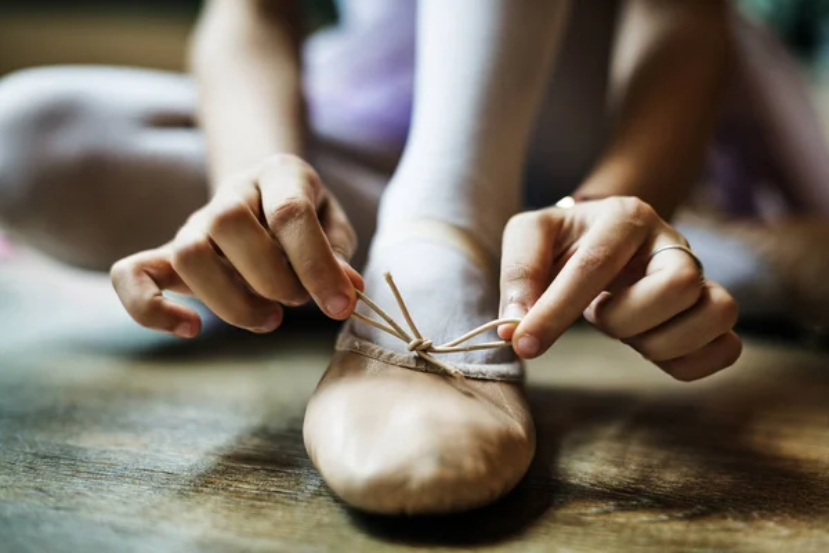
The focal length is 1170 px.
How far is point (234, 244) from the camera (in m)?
0.415
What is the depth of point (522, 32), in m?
0.496
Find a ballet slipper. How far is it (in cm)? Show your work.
Pixel: (419, 423)
Edge pixels: (306, 412), (532, 432)
Size in the image = √((532 − 306)² + (432 − 412)²) = 227 px
Real size ≈ 7.5 cm
Depth = focal length × real size / size in the image = 1170 × 7.5 / 227 = 38.7 cm
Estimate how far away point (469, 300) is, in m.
0.452
